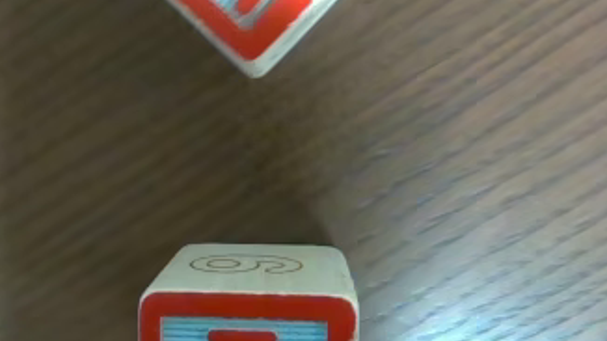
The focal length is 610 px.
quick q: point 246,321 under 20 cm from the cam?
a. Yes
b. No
a.

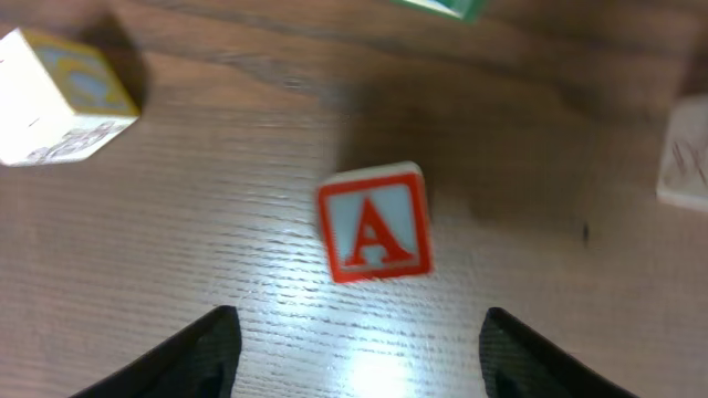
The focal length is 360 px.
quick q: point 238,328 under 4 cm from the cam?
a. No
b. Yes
a.

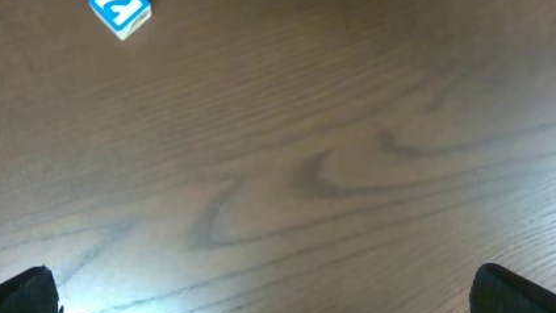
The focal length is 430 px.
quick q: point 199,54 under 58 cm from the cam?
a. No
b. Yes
b.

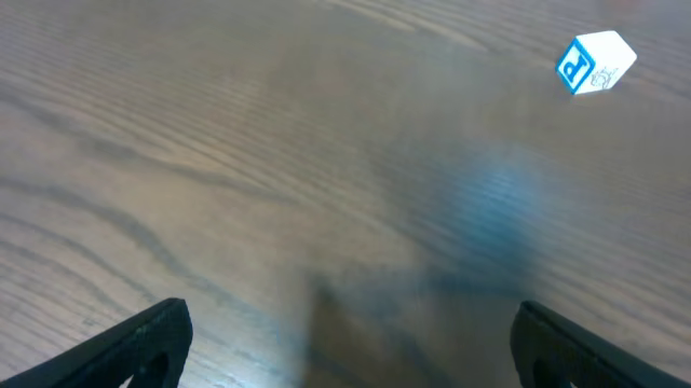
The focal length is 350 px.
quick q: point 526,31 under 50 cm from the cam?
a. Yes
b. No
a.

